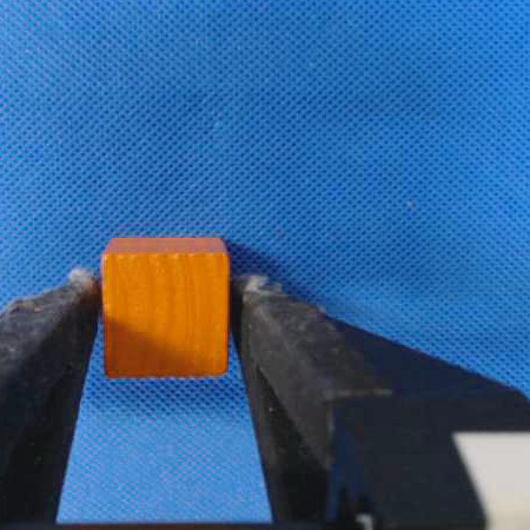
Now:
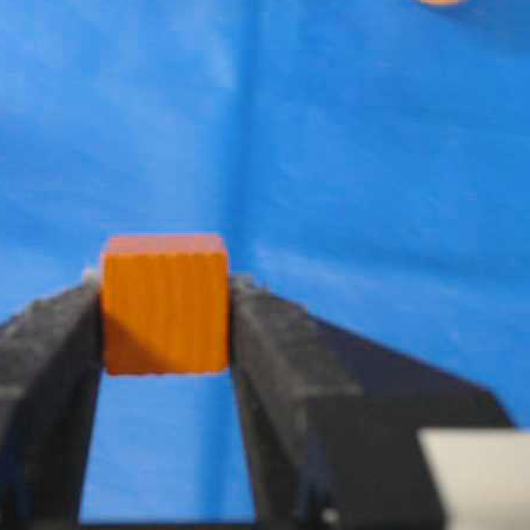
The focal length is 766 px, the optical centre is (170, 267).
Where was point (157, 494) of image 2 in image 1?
out of view
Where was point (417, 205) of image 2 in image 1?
hidden
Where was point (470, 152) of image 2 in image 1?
[258, 135]
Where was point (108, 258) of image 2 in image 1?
moved
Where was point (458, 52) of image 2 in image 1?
out of view
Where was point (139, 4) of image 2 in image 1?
out of view
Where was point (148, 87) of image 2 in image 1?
out of view
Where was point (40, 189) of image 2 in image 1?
out of view
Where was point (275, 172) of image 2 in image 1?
out of view
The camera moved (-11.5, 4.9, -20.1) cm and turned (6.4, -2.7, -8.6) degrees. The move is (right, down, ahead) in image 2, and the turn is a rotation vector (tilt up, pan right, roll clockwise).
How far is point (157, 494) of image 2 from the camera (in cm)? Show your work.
In image 1: out of view, so can't triangulate
Depth by eye ≈ 38.2 cm
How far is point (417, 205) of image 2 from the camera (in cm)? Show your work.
In image 1: hidden, so can't triangulate
Depth by eye ≈ 37.3 cm
